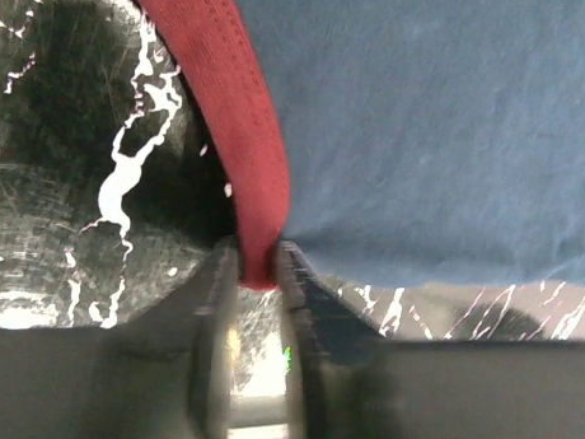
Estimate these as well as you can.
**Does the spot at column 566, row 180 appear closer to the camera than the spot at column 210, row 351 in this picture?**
no

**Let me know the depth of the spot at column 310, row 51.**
From the viewpoint of this photo, the spot at column 310, row 51 is 133mm away.

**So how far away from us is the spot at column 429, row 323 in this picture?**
The spot at column 429, row 323 appears at a camera distance of 230mm.

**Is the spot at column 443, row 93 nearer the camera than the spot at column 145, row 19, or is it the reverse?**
Out of the spot at column 443, row 93 and the spot at column 145, row 19, closest to the camera is the spot at column 145, row 19.

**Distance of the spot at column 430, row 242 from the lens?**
Looking through the camera, the spot at column 430, row 242 is about 194mm away.

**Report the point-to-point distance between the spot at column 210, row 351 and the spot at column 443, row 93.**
The actual distance between the spot at column 210, row 351 and the spot at column 443, row 93 is close to 117mm.

